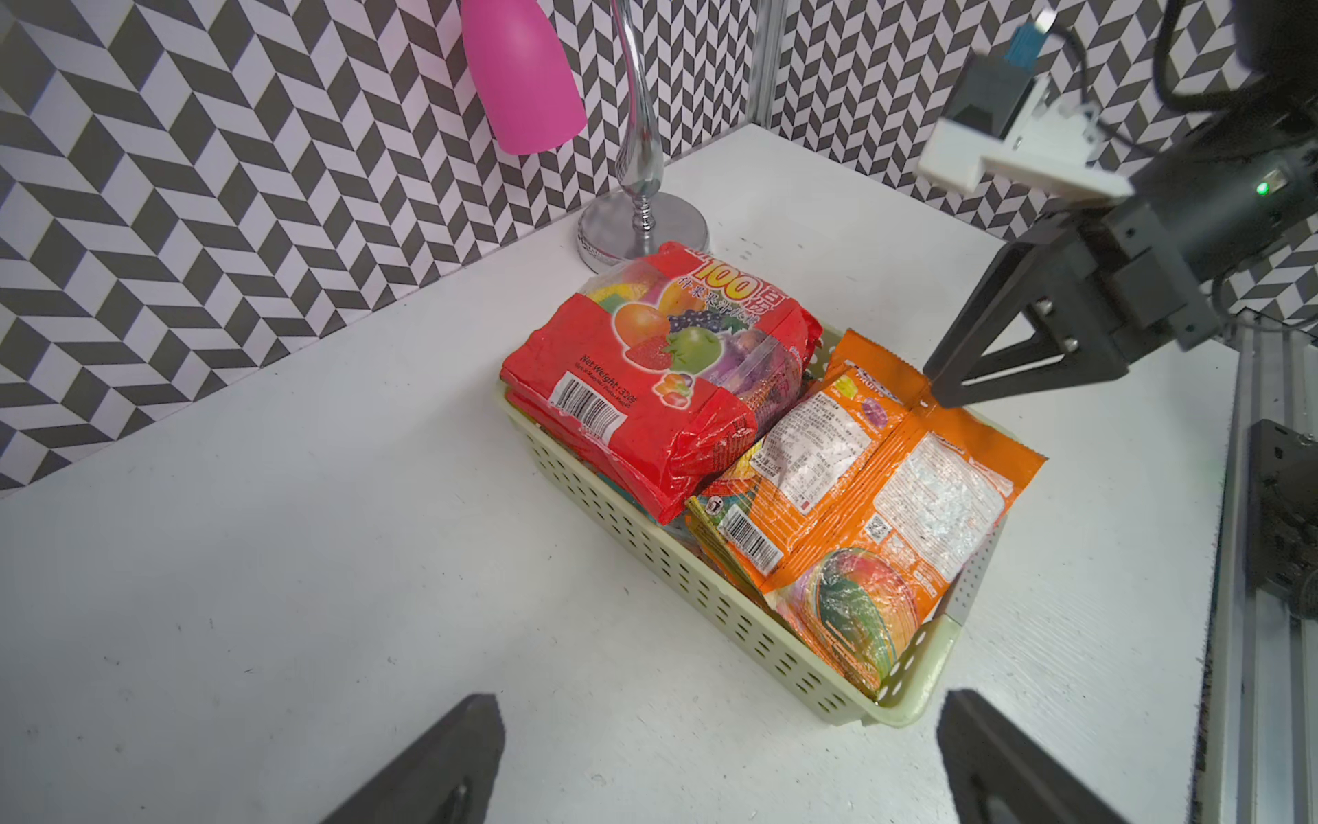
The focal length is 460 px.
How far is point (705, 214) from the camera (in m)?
0.58
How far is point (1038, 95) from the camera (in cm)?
20.3
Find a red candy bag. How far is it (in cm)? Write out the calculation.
Location: (661, 367)
Opposite edges: (576, 455), (752, 276)
Span in pixels = √((752 − 576)² + (455 − 276)²) = 251 px
True span ≈ 16.4 cm
Distance from the camera = focal length × true span / span in pixels = 460 × 16.4 / 251 = 30.1 cm
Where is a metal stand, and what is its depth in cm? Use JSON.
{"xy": [633, 218], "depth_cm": 51.5}
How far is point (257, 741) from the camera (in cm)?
25.6
